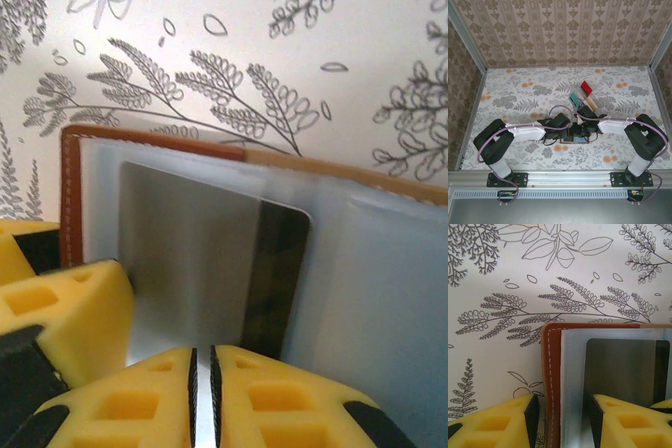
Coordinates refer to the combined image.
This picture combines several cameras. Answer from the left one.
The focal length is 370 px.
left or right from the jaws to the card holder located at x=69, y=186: Left.
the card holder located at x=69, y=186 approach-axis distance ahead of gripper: 1.4 inches.
